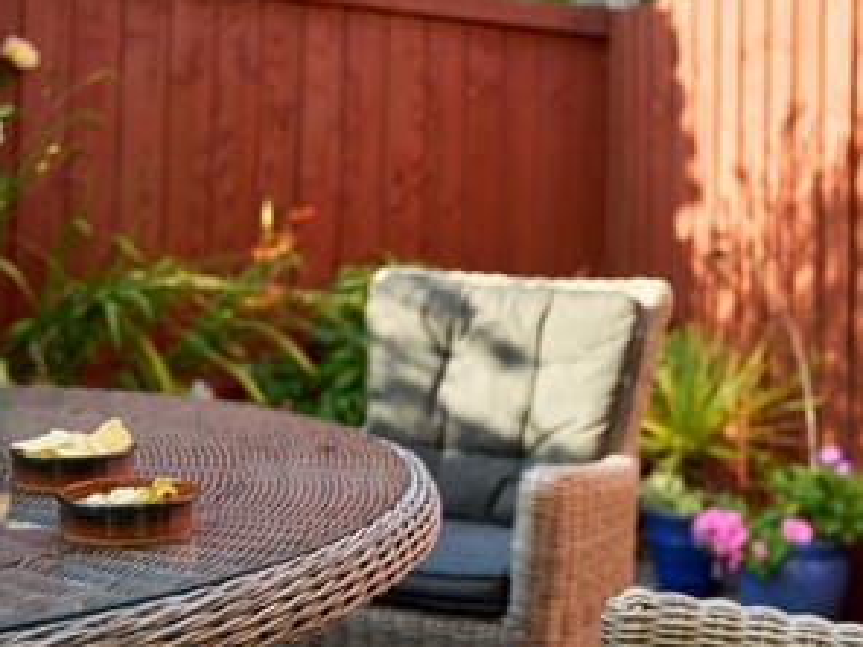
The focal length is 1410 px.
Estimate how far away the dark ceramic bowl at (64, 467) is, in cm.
142.5
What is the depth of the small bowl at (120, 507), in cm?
119.6
